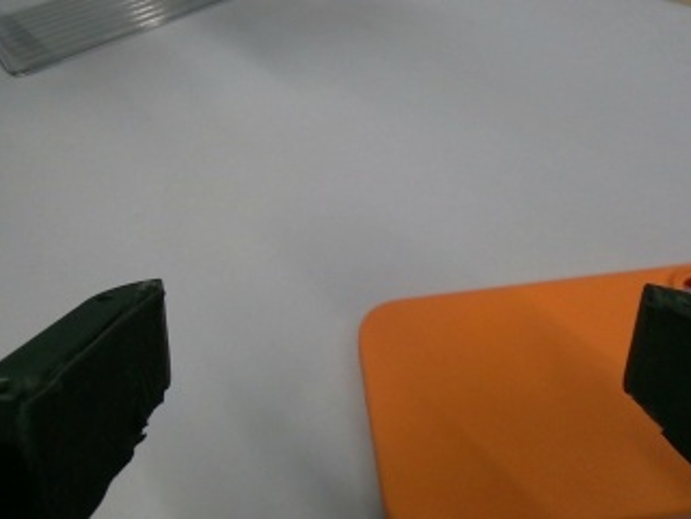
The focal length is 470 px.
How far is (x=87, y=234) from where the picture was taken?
0.661 feet

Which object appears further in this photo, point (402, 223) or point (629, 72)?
point (629, 72)

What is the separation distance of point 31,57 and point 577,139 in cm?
33.1

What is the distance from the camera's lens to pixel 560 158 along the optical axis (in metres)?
0.219

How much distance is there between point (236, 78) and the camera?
27.7cm

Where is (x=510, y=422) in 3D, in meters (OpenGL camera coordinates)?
(0.047, -0.046, -0.132)

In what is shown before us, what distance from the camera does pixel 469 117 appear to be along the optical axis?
243 mm

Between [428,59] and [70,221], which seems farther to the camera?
[428,59]

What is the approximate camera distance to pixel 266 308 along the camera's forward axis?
0.568 feet

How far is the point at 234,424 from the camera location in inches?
5.73

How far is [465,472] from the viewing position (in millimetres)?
124

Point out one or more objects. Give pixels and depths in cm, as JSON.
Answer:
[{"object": "white table", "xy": [324, 163], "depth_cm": 22.4}, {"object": "orange case", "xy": [543, 390], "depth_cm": 13.8}, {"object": "tray", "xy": [76, 29], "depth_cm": 32.4}]

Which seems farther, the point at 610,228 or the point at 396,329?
the point at 610,228

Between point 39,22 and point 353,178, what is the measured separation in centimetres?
28.2

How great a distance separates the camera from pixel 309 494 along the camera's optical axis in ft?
0.433

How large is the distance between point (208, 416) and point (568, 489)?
0.105 m

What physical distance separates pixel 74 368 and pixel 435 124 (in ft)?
0.699

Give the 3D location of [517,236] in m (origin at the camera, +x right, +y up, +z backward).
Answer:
(0.069, 0.009, -0.189)
